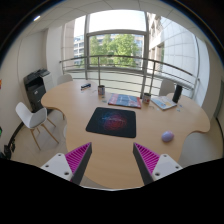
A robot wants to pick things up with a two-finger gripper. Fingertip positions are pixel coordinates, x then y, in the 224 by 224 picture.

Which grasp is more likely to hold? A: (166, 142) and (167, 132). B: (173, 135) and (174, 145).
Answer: A

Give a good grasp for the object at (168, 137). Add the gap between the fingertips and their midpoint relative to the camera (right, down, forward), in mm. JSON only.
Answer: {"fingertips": [[164, 131], [171, 142]], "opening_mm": 88, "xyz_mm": [340, 151, 435]}

